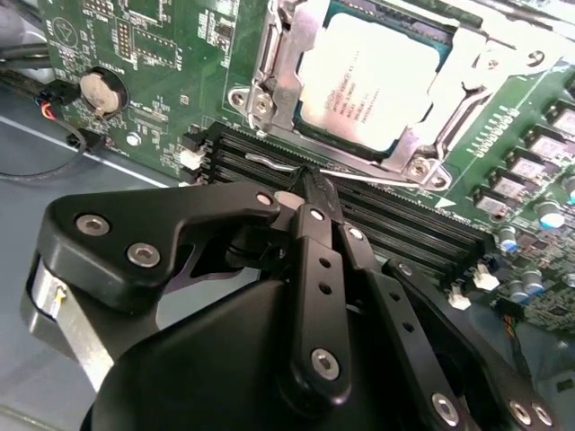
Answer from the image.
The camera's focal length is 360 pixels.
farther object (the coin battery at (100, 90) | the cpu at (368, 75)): The coin battery
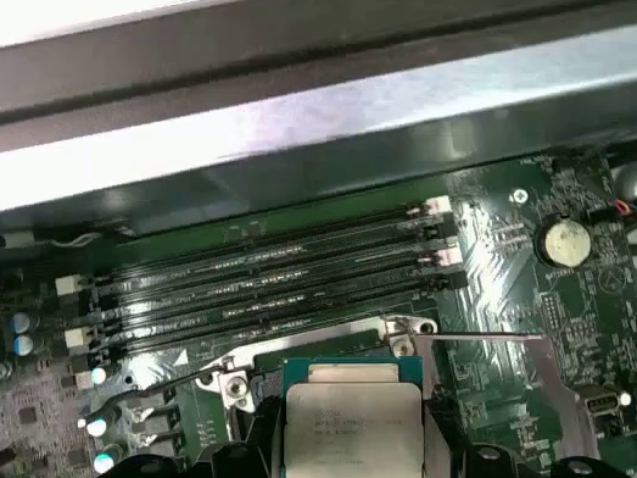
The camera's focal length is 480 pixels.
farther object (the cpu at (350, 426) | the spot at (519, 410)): The spot at (519, 410)
